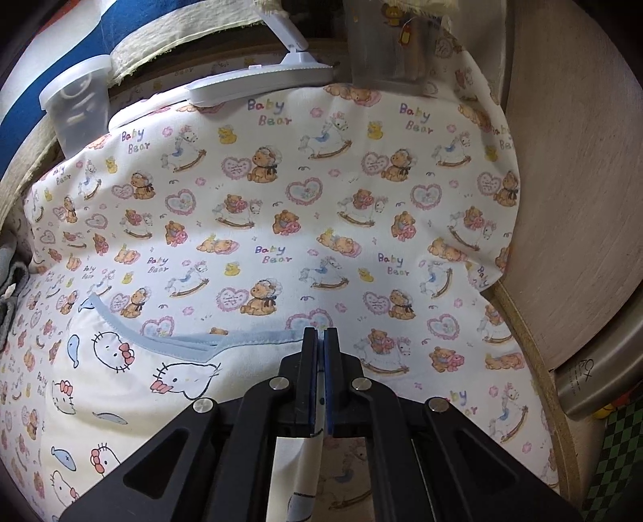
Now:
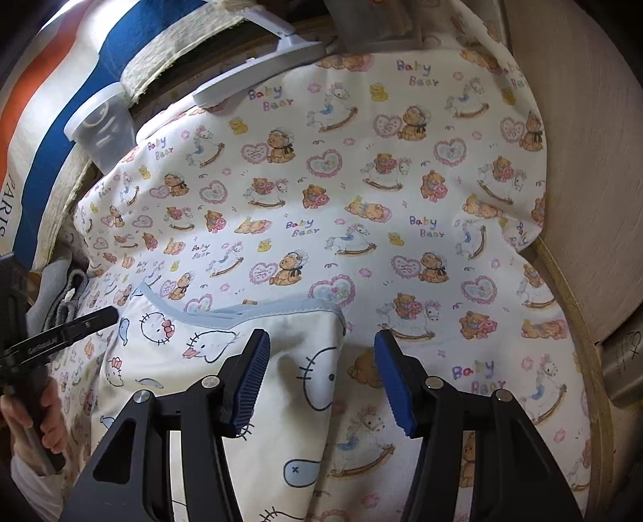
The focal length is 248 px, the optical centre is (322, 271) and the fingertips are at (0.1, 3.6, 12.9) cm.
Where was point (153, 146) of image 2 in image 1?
[128, 137]
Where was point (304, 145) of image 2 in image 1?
[289, 169]
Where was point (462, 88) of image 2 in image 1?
[451, 140]
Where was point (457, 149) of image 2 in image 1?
[432, 194]
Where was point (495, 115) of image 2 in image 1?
[475, 168]
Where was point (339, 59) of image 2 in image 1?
[348, 88]
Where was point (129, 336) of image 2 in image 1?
[80, 357]
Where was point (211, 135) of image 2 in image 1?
[195, 139]
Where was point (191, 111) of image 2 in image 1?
[178, 107]
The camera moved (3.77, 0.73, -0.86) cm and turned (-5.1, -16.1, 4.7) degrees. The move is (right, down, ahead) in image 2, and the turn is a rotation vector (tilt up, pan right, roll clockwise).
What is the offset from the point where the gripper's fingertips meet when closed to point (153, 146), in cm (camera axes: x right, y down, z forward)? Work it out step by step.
In image 1: (128, 137)
Lens distortion: too large to triangulate
Estimated depth ≈ 19.7 cm
Right of the camera ≈ -18.4 cm
Down from the camera ≈ -13.6 cm
Offset = (right, down, depth) - fingertips = (-18.4, -13.6, 19.7) - (0.1, 3.6, 12.9) = (-18.5, -17.2, 6.8) cm
Between the fingers? no
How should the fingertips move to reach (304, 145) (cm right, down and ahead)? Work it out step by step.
In image 1: (289, 169)
Lens distortion: small
Without the rotation = (289, 169) rotated by (5.1, 16.1, -4.7) degrees = (350, 143)
Disparity in x = 350 - 304 = 46 px
Pixels from centre = 350 - 322 = 28 px
Depth = (focal length * move right - pixels from centre * move ahead) / disparity = (248 * 3.77 - 28 * (-0.86)) / 46 = (934.96 - (-24.08)) / 46 = 959.04 / 46 = 20.8 cm
Right of the camera ≈ -1.7 cm
Down from the camera ≈ -11.6 cm
Offset = (right, down, depth) - fingertips = (-1.7, -11.6, 20.8) - (0.1, 3.6, 12.9) = (-1.8, -15.2, 7.9) cm
Between the fingers? no
